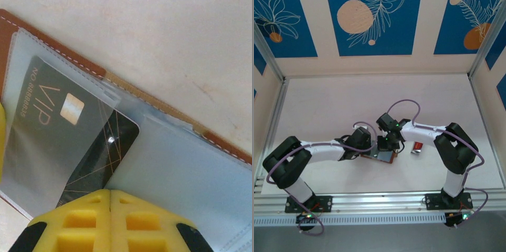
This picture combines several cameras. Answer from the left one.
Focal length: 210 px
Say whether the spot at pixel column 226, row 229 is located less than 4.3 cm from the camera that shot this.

nope

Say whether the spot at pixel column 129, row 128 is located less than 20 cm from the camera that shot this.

yep

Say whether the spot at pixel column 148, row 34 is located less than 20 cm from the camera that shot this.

yep

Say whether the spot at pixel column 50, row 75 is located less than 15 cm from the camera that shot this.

yep

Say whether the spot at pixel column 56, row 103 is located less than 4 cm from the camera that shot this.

nope

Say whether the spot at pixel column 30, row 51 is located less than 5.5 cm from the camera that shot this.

nope

